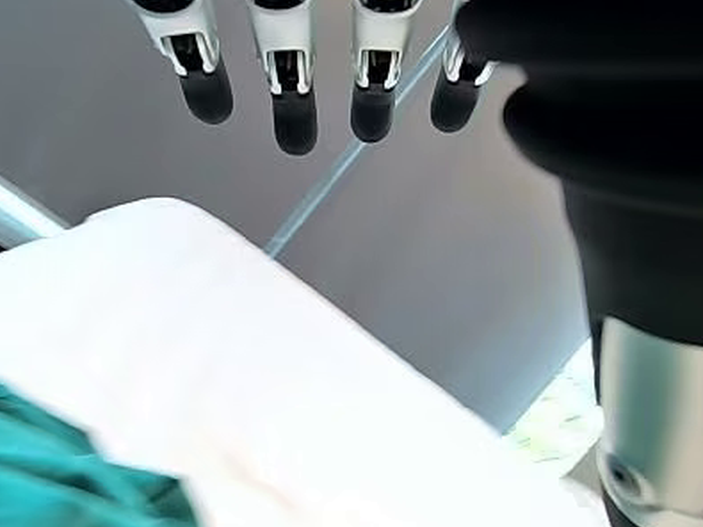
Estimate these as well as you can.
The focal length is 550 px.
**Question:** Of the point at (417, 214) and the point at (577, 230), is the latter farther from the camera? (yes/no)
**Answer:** no

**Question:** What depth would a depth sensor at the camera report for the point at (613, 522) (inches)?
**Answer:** 4.0

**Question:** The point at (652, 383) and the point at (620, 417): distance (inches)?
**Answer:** 0.4

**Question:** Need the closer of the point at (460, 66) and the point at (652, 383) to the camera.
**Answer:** point at (652, 383)

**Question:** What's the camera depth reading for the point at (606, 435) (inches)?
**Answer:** 3.7

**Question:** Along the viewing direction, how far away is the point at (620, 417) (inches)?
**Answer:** 3.4

